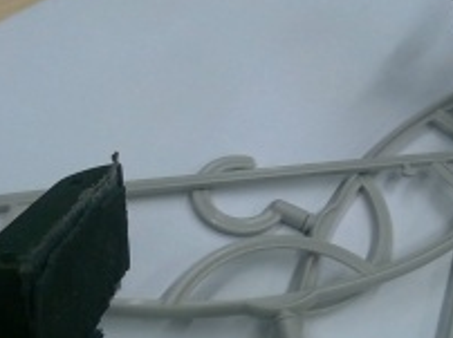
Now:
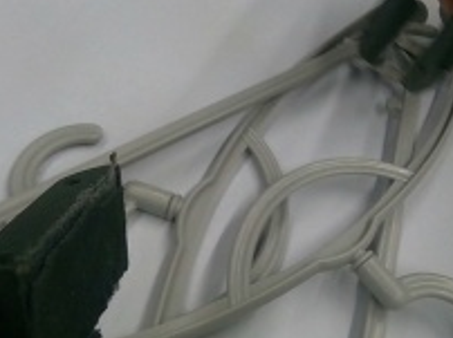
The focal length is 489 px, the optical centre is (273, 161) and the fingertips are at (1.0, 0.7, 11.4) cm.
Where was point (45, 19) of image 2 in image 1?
[212, 74]
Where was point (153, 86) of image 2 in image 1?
[292, 132]
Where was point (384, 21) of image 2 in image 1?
out of view
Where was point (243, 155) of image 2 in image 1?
[358, 190]
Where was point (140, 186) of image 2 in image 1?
[284, 205]
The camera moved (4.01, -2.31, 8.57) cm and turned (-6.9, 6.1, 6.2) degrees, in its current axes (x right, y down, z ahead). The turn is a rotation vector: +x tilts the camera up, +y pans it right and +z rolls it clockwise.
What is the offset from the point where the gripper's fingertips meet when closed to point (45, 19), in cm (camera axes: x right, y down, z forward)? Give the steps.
Same point in image 1: (212, 74)
Lens distortion: small
Without the rotation = (212, 74) rotated by (6.9, -6.1, -6.2) degrees = (143, 20)
Disparity in x = 143 - 45 = 98 px
Pixels from centre = 143 - 273 = -130 px
Depth = (focal length * move right - pixels from centre * move ahead) / disparity = (489 * 4.01 - (-130) * 8.57) / 98 = (1960.89 - (-1114.1)) / 98 = 3074.99 / 98 = 31.4 cm
Right of the camera ≈ -14.7 cm
Down from the camera ≈ -9.2 cm
Offset = (right, down, depth) - fingertips = (-14.7, -9.2, 31.4) - (1.0, 0.7, 11.4) = (-15.7, -9.9, 20.0) cm
Would the fingertips close on that exact spot? no
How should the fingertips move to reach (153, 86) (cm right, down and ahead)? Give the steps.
Same point in image 1: (292, 132)
Lens distortion: small
Without the rotation = (292, 132) rotated by (6.9, -6.1, -6.2) degrees = (233, 73)
Disparity in x = 233 - 153 = 80 px
Pixels from centre = 233 - 273 = -40 px
Depth = (focal length * move right - pixels from centre * move ahead) / disparity = (489 * 4.01 - (-40) * 8.57) / 80 = (1960.89 - (-342.8)) / 80 = 2303.69 / 80 = 28.8 cm
Right of the camera = (x - centre x) * depth / focal length = (153 - 273) * 28.8 / 489 = -7.1 cm
Down from the camera = (y - centre y) * depth / focal length = (86 - 161) * 28.8 / 489 = -4.4 cm
Offset = (right, down, depth) - fingertips = (-7.1, -4.4, 28.8) - (1.0, 0.7, 11.4) = (-8.1, -5.1, 17.4) cm
Would the fingertips close on that exact spot? no
